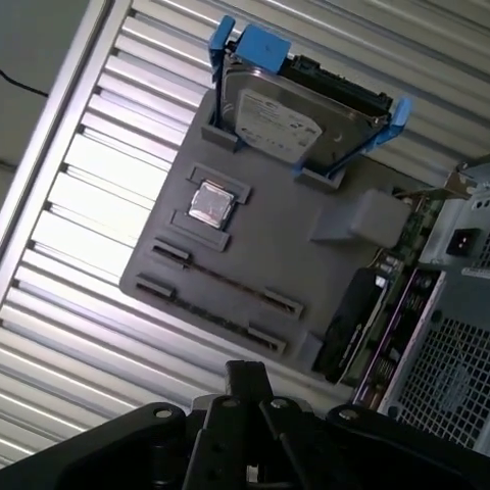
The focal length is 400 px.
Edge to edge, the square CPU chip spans 1.4 inches.
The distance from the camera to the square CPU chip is 14.1 inches.
